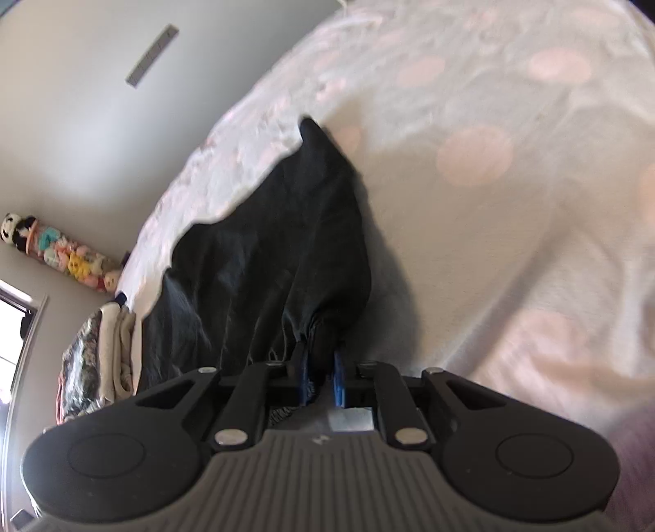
### Can you see whether point (113, 242) or point (509, 393) is farther from the camera?
Point (113, 242)

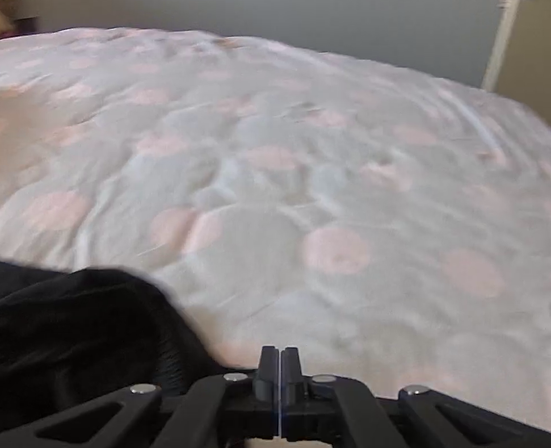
### Can you see whether point (443, 258) or point (29, 135) is farther from the camera?
Point (29, 135)

